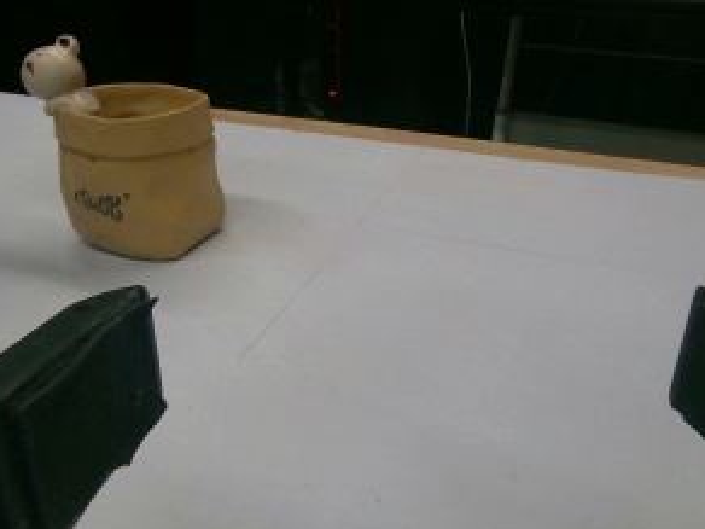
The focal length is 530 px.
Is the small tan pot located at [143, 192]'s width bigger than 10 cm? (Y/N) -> N.
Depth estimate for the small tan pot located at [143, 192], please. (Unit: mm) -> 258 mm.
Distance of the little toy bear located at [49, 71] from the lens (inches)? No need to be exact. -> 10 in.
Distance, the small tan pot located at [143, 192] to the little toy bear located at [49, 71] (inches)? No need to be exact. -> 3 in.
